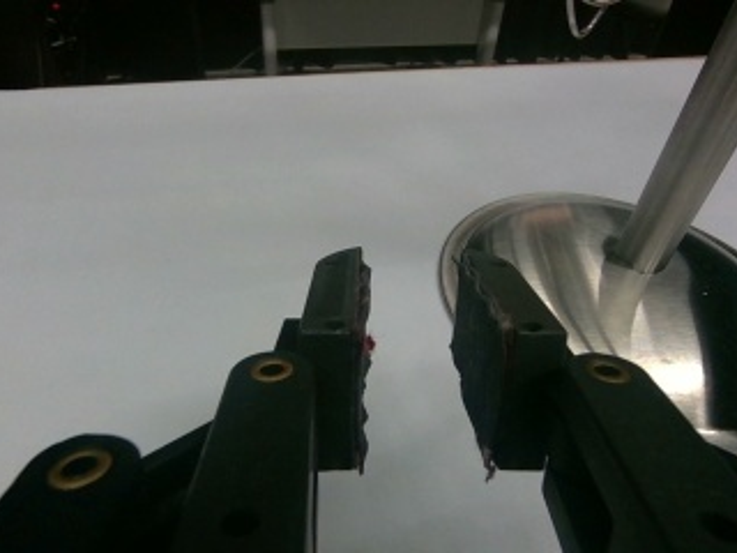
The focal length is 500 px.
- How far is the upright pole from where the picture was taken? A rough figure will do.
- around 0.15 meters
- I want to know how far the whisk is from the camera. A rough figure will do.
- whisk not visible
